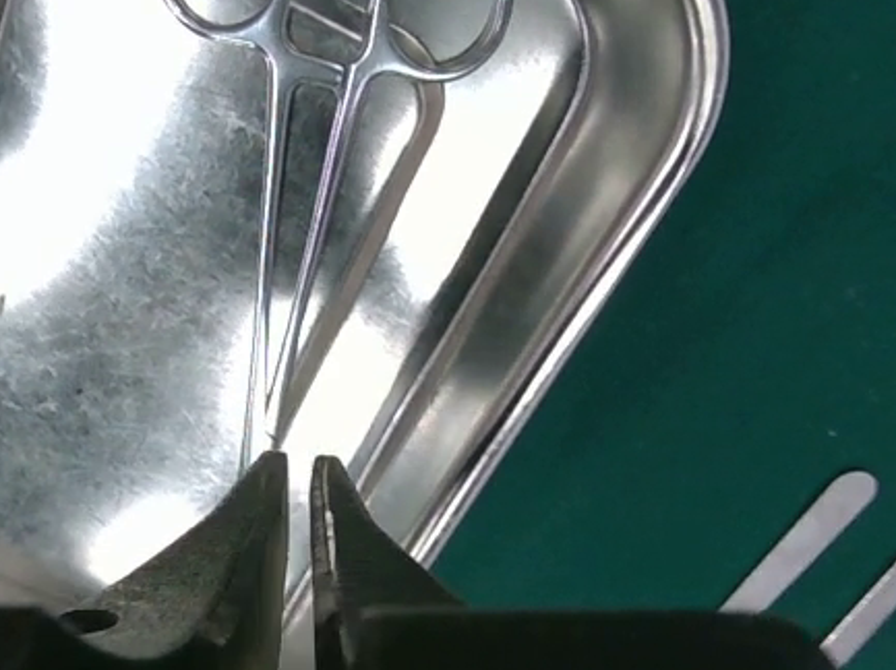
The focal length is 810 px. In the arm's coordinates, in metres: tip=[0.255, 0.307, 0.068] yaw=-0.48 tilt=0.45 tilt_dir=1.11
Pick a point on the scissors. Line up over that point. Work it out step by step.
Scissors: pixel (290, 69)
Where the gripper would land: (308, 370)
Offset right in the picture: about -0.003 m
Offset up in the picture: about 0.068 m
Picture right, in the arm's axes = (cos(yaw), sin(yaw)) = (cos(-0.48), sin(-0.48)) = (0.887, -0.462)
Picture up, in the arm's axes = (-sin(yaw), cos(yaw)) = (0.462, 0.887)
Move = offset right * picture right + offset up * picture up = -0.003 * (0.887, -0.462) + 0.068 * (0.462, 0.887) = (0.029, 0.062) m
New position = tip + move = (0.255, 0.307) + (0.029, 0.062) = (0.284, 0.369) m
Distance to move = sqrt(0.029^2 + 0.062^2) = 0.068 m
Lined up before moving (within 0.02 m)? 0.068 >= 0.02, so no
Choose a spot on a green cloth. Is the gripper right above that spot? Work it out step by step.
Green cloth: pixel (801, 331)
Where the gripper would land: (308, 370)
Offset right in the picture: about 0.116 m
Offset up in the picture: about 0.011 m
Picture right, in the arm's axes = (cos(yaw), sin(yaw)) = (cos(-0.48), sin(-0.48)) = (0.887, -0.462)
Picture up, in the arm's axes = (-sin(yaw), cos(yaw)) = (0.462, 0.887)
Move = offset right * picture right + offset up * picture up = 0.116 * (0.887, -0.462) + 0.011 * (0.462, 0.887) = (0.108, -0.044) m
New position = tip + move = (0.255, 0.307) + (0.108, -0.044) = (0.363, 0.263) m
Distance to move = sqrt(0.108^2 + (-0.044)^2) = 0.117 m
Lined up (within 0.02 m)? 0.117 >= 0.02, so no
